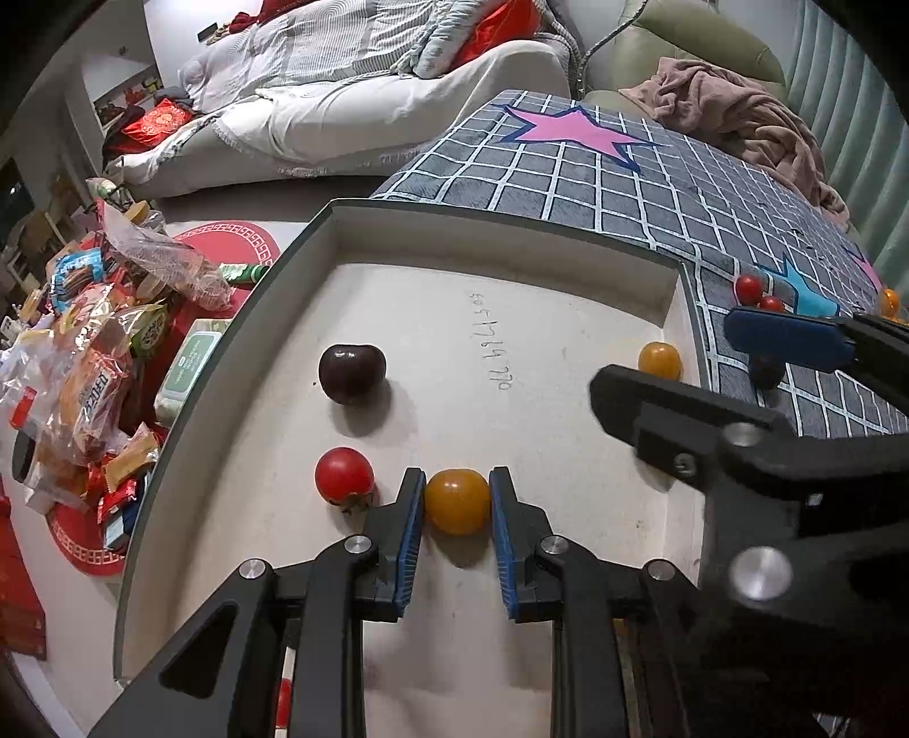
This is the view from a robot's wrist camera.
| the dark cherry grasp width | 3 centimetres |
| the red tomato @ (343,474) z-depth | 11 centimetres |
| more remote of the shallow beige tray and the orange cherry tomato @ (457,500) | The shallow beige tray |
